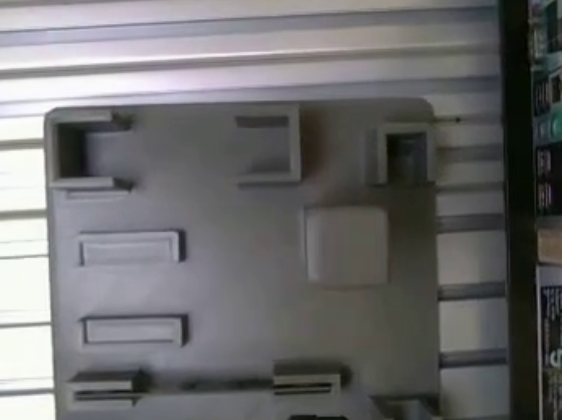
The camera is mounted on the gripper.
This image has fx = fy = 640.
Prompt: What is the depth value of point (109, 219)?
A: 35 centimeters
B: 75 centimeters
Response: A

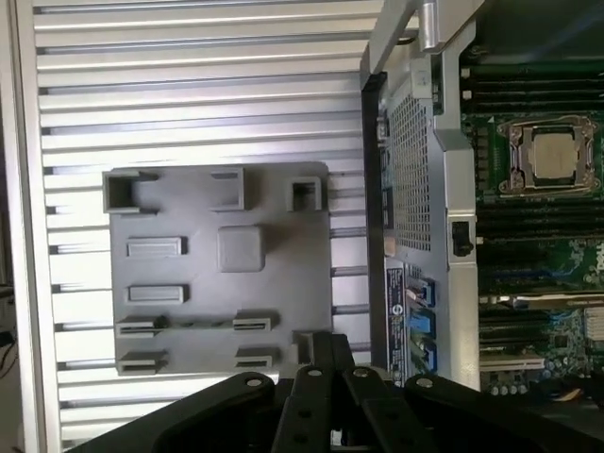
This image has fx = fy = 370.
Prompt: What is the depth value of point (474, 213)?
A: 93 centimeters
B: 21 centimeters
C: 44 centimeters
Response: B

